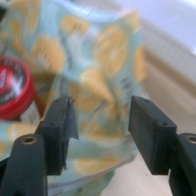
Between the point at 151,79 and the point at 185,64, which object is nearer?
the point at 185,64

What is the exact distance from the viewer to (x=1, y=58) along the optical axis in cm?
16.0

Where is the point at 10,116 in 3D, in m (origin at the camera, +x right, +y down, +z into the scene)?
(-0.073, 0.015, 0.142)

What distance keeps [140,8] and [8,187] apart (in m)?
0.336

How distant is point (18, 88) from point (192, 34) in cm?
26.7

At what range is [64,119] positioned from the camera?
0.253 ft

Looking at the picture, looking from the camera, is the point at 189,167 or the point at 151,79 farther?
the point at 151,79

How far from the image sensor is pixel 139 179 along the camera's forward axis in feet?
0.612

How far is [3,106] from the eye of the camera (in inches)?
5.32

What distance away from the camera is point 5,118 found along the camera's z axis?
5.55 inches

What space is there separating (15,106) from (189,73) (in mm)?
189

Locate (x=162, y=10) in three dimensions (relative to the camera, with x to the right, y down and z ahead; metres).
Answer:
(0.112, -0.153, 0.317)

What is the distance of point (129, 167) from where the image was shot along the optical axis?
19.2cm

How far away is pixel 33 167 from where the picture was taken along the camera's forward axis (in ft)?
0.169

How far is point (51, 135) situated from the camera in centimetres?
6.8

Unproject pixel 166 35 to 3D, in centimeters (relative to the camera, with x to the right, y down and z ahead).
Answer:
(7.7, -7.1, 20.8)

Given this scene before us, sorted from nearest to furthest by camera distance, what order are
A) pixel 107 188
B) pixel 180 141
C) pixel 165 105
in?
pixel 180 141, pixel 107 188, pixel 165 105

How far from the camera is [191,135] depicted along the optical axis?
0.073 m

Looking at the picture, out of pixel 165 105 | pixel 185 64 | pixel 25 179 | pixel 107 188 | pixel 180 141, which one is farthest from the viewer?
pixel 165 105

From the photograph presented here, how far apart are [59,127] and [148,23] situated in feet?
0.639

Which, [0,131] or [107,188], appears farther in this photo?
[107,188]

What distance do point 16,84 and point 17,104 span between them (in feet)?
0.058

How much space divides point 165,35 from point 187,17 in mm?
139
